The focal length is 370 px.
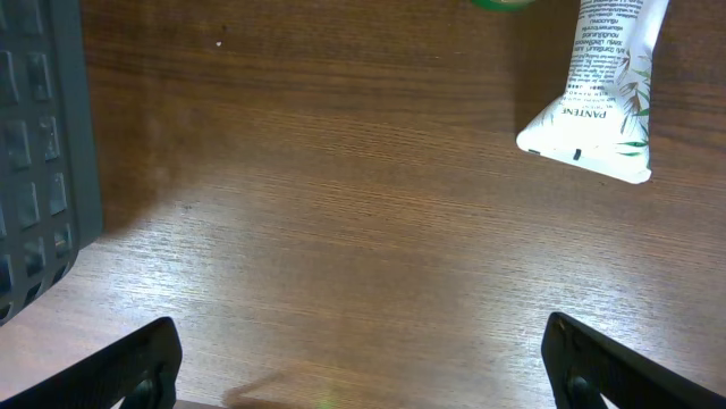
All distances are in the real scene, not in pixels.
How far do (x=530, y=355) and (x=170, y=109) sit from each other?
344 millimetres

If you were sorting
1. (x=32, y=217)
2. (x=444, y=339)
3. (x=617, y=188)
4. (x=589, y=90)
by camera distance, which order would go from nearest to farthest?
(x=589, y=90) < (x=32, y=217) < (x=617, y=188) < (x=444, y=339)

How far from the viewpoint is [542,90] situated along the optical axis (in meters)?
0.24

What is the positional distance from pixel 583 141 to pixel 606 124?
16 millimetres

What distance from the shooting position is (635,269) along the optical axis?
0.897 feet

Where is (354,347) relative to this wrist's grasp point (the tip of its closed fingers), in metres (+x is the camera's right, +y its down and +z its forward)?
(-0.007, 0.089, 0.225)

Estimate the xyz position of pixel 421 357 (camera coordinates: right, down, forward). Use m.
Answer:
(0.049, 0.131, 0.317)

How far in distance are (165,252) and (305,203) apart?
0.436ft

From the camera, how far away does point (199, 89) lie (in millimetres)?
263

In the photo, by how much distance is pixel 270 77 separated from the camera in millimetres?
256

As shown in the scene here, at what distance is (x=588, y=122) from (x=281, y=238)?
22.3 cm

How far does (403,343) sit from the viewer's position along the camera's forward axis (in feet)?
1.03

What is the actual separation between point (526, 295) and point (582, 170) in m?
0.10

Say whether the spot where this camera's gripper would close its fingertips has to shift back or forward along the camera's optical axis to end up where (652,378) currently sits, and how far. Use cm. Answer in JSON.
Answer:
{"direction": "back", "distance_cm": 3.4}

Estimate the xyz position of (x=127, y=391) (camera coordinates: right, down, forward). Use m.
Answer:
(-0.051, 0.040, 0.079)

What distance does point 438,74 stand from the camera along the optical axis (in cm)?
24.5

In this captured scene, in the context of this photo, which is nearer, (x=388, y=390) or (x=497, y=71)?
(x=497, y=71)

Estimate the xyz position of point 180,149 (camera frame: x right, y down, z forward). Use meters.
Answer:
(-0.139, -0.043, 0.279)

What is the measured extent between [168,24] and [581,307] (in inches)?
14.53

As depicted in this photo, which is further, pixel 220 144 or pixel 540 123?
pixel 220 144

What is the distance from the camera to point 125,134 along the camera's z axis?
0.917 ft

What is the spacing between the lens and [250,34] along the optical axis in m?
0.25

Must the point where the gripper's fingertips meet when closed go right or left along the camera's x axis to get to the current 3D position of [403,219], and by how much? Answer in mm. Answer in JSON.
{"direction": "right", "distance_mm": 31}

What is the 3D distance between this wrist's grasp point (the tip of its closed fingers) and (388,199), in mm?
185

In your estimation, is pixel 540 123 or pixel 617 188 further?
pixel 617 188

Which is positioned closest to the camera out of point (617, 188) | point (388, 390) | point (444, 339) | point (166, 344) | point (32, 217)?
point (166, 344)

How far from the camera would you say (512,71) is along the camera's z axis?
240 millimetres
